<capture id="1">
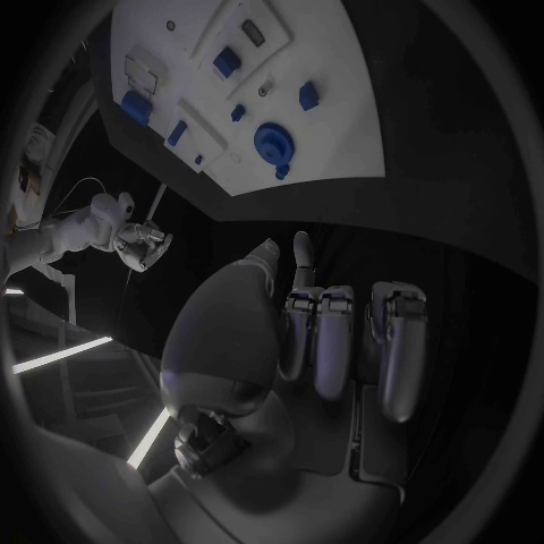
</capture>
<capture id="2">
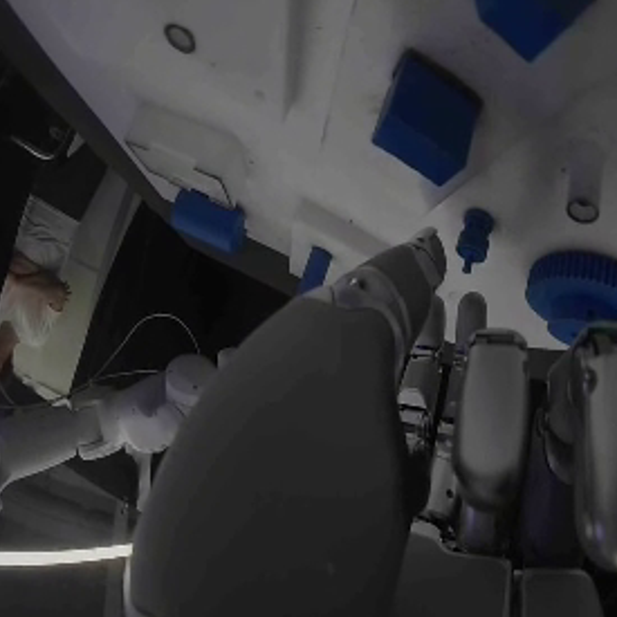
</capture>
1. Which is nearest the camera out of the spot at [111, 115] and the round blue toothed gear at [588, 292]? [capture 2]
round blue toothed gear at [588, 292]
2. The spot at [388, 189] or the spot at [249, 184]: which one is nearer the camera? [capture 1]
spot at [388, 189]
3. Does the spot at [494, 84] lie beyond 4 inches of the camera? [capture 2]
nope
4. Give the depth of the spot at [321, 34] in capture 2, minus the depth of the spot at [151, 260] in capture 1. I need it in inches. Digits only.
-9.9
